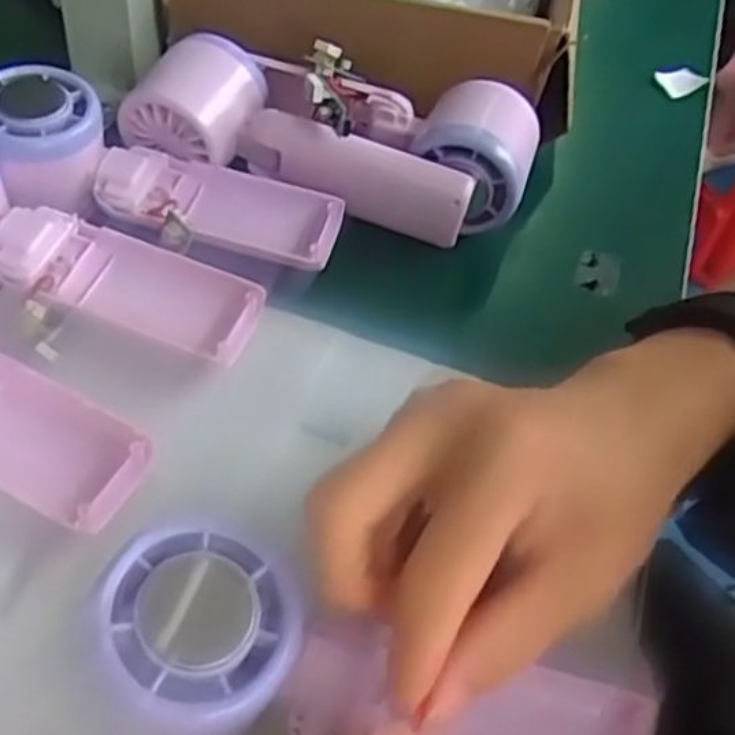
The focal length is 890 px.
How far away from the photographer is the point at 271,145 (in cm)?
39.7

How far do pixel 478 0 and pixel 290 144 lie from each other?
189 mm

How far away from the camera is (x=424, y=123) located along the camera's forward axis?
0.422 m

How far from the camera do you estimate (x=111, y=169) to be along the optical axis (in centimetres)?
38.2

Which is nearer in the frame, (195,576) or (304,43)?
(195,576)

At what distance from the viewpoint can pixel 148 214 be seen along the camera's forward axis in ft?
1.236

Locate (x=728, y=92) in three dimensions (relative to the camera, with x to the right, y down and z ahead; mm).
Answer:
(532, -406, 1312)

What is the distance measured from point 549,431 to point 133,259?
199 mm

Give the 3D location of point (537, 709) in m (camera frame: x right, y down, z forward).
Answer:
(0.050, 0.100, 0.268)

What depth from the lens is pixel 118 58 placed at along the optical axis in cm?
44.9

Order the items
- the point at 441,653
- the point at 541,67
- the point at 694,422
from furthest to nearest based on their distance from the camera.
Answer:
the point at 541,67, the point at 694,422, the point at 441,653

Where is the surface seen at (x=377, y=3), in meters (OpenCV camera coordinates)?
(0.005, -0.177, 0.424)

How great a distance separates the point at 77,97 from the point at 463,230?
0.609 feet

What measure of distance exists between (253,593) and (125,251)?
0.174 meters

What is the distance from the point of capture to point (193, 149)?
1.312 ft

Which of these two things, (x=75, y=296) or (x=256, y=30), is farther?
(x=256, y=30)

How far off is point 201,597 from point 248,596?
13 millimetres

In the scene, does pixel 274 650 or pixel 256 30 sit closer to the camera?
pixel 274 650

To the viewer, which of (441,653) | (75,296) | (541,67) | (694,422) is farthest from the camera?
(541,67)

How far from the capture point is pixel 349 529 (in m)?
0.234

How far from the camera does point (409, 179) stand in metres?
0.395

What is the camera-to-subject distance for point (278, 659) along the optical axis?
9.36 inches
